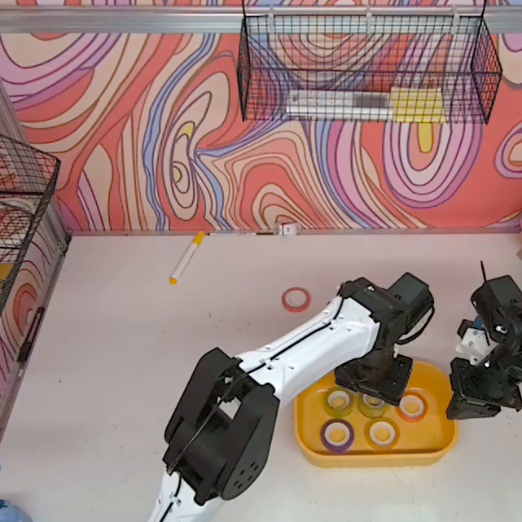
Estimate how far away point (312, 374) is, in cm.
62.4
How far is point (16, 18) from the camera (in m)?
0.902
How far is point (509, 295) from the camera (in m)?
0.781
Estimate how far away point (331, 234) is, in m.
1.262
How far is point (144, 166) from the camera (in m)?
1.141
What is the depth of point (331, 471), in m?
0.908
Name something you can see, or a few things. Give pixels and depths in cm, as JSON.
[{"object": "items in back basket", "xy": [317, 105], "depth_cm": 83.3}]
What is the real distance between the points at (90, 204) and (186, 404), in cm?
75.7
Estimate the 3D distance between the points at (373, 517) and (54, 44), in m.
0.879
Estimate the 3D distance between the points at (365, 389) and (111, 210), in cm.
68.5
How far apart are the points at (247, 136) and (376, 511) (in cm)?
68.2
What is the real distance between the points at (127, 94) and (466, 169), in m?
0.639
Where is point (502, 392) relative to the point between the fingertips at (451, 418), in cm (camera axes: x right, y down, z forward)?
4.5, -5.7, -10.3
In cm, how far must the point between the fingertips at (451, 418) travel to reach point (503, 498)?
13.7
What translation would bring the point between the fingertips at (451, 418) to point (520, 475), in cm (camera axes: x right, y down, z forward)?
10.8, 8.8, 1.0
